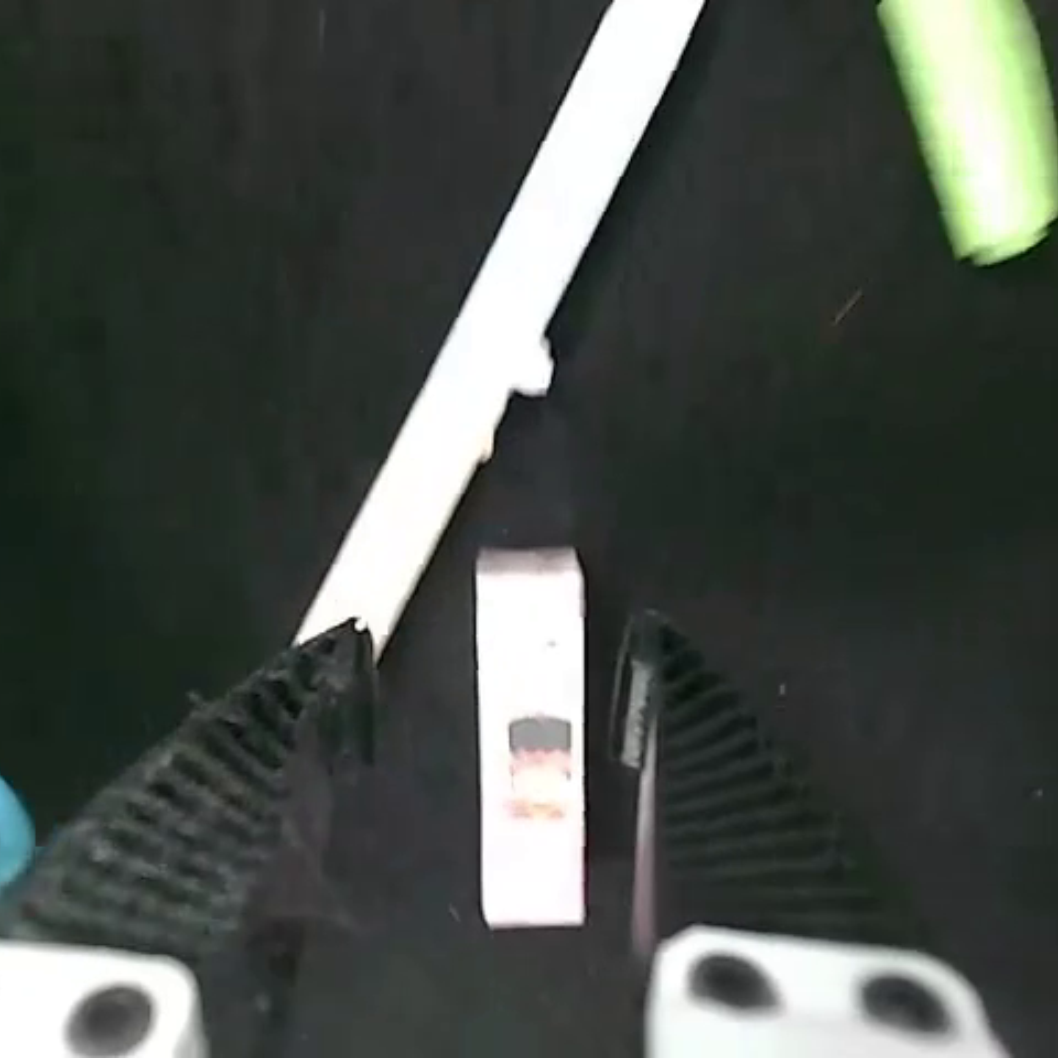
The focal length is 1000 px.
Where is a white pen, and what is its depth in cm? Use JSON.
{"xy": [483, 378], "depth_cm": 15.9}
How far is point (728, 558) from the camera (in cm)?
16.4
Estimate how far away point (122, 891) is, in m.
0.088
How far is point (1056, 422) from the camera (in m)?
0.155
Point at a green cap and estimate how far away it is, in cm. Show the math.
Pixel: (970, 124)
Edges: (918, 138), (1053, 96)
Apparent size = √((1053 − 918)² + (138 − 96)²) = 141 px
True size ≈ 2.0 cm
Distance from the camera = focal length × true size / apparent size = 1000 × 2.0 / 141 = 14.2 cm
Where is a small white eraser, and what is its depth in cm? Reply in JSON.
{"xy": [527, 761], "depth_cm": 15.8}
